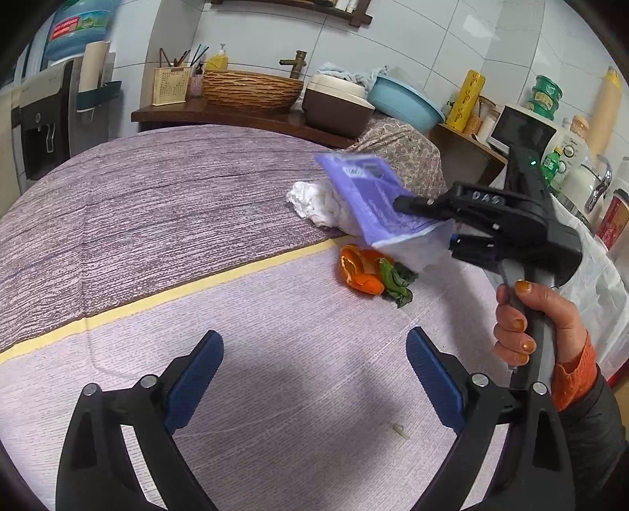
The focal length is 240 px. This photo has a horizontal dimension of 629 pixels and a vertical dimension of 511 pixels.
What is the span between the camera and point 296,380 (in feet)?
0.474

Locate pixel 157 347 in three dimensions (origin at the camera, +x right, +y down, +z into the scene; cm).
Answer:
(-10.3, 5.4, 12.6)

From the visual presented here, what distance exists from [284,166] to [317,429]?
1.194 ft

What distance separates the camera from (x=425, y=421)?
142 millimetres

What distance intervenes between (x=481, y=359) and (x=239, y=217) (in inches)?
12.02

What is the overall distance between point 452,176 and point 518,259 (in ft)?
3.932

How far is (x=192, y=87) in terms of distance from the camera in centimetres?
70.7

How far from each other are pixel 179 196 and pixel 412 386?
0.304 m

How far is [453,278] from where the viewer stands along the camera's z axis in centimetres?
29.0

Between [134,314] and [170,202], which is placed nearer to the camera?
[134,314]

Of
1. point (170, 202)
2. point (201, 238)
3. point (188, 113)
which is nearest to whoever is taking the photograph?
point (201, 238)

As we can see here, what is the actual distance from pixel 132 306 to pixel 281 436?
0.445 feet

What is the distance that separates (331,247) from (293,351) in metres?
0.129

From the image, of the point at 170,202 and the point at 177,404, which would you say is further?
the point at 170,202

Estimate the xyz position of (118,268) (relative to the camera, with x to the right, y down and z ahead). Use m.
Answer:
(-0.164, 0.004, 0.153)

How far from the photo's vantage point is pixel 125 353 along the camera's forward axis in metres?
0.113

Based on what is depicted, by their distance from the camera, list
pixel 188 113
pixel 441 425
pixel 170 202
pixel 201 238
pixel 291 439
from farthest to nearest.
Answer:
pixel 188 113, pixel 170 202, pixel 201 238, pixel 441 425, pixel 291 439

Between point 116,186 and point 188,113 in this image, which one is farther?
point 188,113

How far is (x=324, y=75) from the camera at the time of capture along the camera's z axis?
0.577m

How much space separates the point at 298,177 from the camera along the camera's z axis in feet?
1.167

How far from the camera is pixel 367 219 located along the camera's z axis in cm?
18.8

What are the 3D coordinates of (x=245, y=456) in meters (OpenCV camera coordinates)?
(-0.039, 0.108, 0.099)

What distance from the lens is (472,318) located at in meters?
0.245
